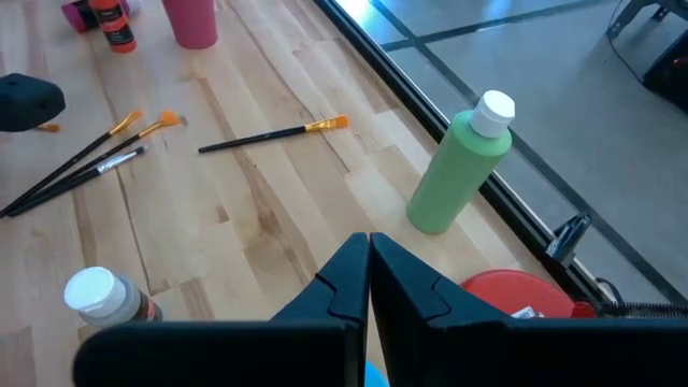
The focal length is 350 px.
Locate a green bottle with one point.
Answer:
(458, 167)

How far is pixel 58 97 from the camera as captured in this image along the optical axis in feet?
1.116

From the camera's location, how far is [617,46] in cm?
230.8

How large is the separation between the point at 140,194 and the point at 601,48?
2856 mm

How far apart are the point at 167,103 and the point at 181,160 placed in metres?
0.095

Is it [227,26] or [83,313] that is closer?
[83,313]

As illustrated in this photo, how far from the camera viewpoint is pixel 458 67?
77.70 inches

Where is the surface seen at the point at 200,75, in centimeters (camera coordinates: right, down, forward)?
(-19.1, -15.5, 46.9)

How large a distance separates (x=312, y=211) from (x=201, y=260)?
0.389 feet

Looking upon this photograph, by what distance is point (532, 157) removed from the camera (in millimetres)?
1645

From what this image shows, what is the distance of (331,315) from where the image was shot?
6.0 centimetres

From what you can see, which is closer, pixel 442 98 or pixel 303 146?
pixel 303 146

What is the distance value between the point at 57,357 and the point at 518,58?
95.48 inches

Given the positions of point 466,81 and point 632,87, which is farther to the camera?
point 632,87

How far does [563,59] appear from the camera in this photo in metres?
2.150

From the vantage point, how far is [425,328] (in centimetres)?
6.2

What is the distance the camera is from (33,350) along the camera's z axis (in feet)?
0.898

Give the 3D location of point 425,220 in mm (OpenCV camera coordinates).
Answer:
(85, 31, 362)
